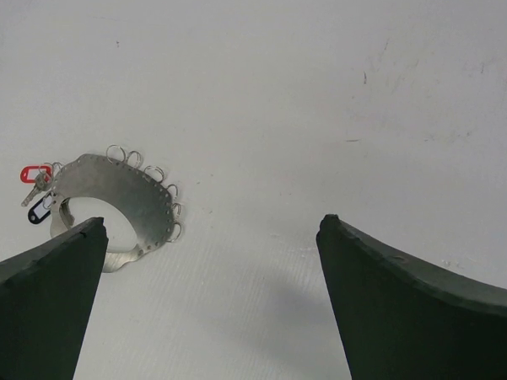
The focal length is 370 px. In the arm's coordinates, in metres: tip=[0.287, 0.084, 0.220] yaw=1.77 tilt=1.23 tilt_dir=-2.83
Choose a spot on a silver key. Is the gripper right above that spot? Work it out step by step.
Silver key: pixel (44, 179)
Where the gripper would land: (286, 270)
Error right in the image ≈ -0.296 m
Error up in the image ≈ 0.122 m
Image right, in the arm's axes = (cos(yaw), sin(yaw)) = (cos(1.77), sin(1.77)) = (-0.198, 0.980)
Image up, in the arm's axes = (-sin(yaw), cos(yaw)) = (-0.980, -0.198)
Move = error right * image right + error up * image up = -0.296 * (-0.198, 0.980) + 0.122 * (-0.980, -0.198) = (-0.061, -0.314) m
Goal = tip + move = (0.287, 0.084) + (-0.061, -0.314) = (0.226, -0.230) m
Length of the move = sqrt((-0.061)^2 + (-0.314)^2) = 0.320 m
Lined up (within 0.02 m)? 0.320 >= 0.02, so no
